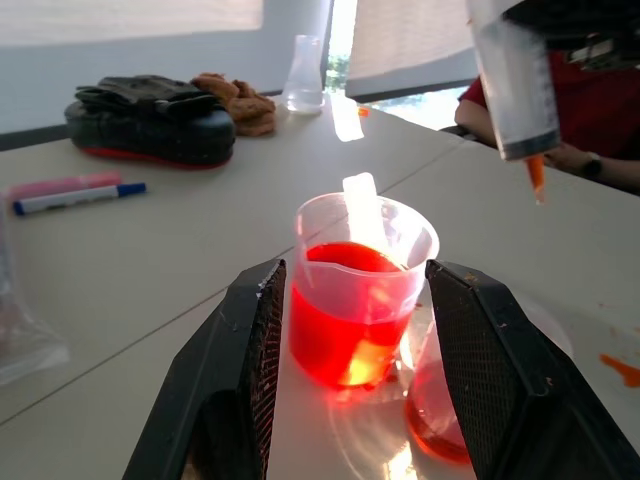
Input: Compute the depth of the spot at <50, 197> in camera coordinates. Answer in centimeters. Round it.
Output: 40 centimeters
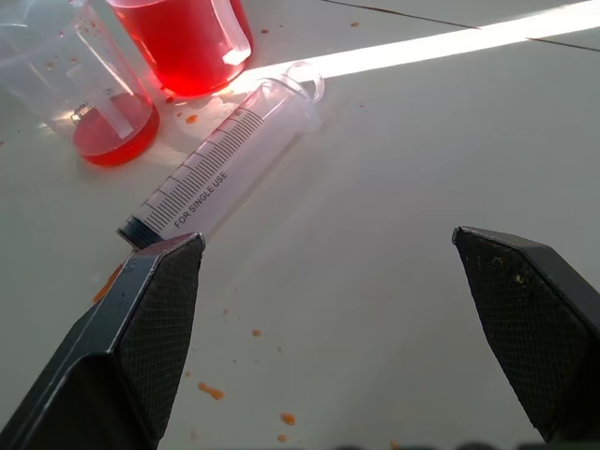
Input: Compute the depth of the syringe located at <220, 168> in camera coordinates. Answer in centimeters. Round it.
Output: 21 centimeters
